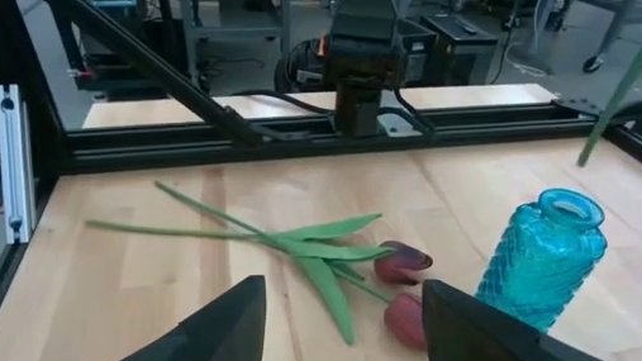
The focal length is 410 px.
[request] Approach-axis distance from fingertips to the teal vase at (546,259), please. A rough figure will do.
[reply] around 12 cm
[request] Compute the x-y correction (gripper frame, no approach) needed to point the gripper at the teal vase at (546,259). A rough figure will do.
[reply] 13 cm right / 5 cm down
